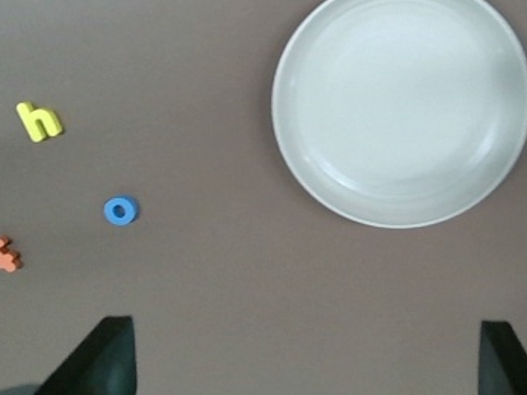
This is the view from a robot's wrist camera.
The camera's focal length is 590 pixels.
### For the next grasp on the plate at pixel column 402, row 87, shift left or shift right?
Right.

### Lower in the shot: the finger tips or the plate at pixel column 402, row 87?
In the shot, the finger tips appear lower than the plate at pixel column 402, row 87.

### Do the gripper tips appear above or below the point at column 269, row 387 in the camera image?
In the camera image, the gripper tips are above the point at column 269, row 387.

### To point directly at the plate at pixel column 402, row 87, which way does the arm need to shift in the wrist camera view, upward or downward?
Up, toward the plate at pixel column 402, row 87.

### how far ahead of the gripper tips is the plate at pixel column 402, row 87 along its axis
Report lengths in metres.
About 0.307 metres along the axis.

